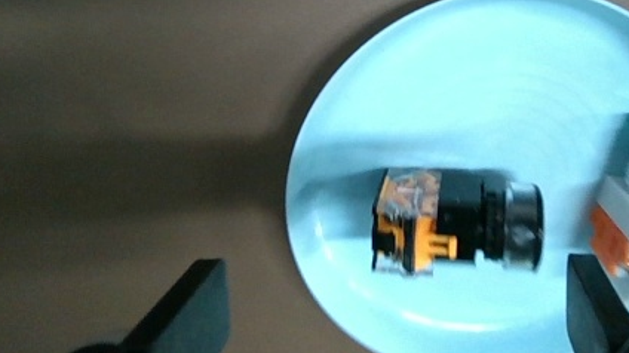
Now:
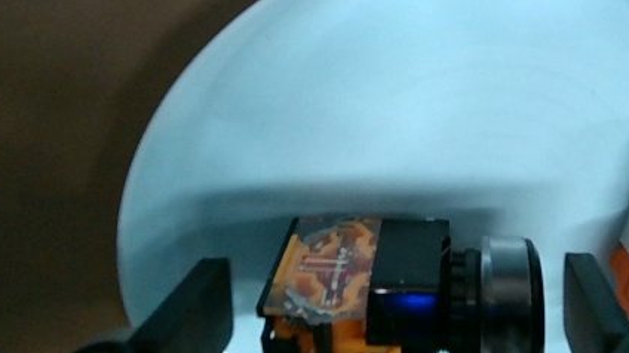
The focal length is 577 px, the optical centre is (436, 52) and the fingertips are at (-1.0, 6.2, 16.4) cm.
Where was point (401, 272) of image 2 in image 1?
[457, 195]
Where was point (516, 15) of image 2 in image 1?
[532, 44]
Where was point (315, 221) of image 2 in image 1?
[398, 171]
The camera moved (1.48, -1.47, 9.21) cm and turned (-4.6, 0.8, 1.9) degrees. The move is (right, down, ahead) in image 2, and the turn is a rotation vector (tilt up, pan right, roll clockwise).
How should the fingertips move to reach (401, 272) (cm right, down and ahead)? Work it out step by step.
Same point in image 1: (457, 195)
Lens distortion: small
With the camera's turn undone = (457, 195) rotated by (4.6, -0.8, -1.9) degrees = (453, 146)
Shift in y = 146 − 272 = -126 px
Pixels from centre = 146 − 52 = 94 px
Depth = (focal length × move down − pixels from centre × move ahead) ÷ shift = (577 × (-1.47) − 94 × 9.21) ÷ (-126) = (-848.19 − 865.74) ÷ (-126) = -1713.93 ÷ (-126) = 13.6 cm
Right of the camera = (x − centre x) × depth ÷ focal length = (401 − 436) × 13.6 ÷ 577 = -0.8 cm
Down from the camera = (y − centre y) × depth ÷ focal length = (272 − 52) × 13.6 ÷ 577 = 5.2 cm
From the fingertips = (right, down, depth) − fingertips = (-0.8, 5.2, 13.6) − (-1.0, 6.2, 16.4) = (0.2, -1.0, -2.8) cm
Between the fingers? maybe
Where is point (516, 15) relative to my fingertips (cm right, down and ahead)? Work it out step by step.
Same point in image 1: (532, 44)
Lens distortion: small, but there's too little parallax to triangulate reliably
Depth by eye ≈ 14.4 cm
Right of the camera = (x − centre x) × depth ÷ focal length = (516 − 436) × 14.4 ÷ 577 = 2.0 cm
Down from the camera = (y − centre y) × depth ÷ focal length = (15 − 52) × 14.4 ÷ 577 = -0.9 cm
From the fingertips = (right, down, depth) − fingertips = (2.0, -0.9, 14.4) − (-1.0, 6.2, 16.4) = (3.0, -7.1, -2.0) cm
Between the fingers? no
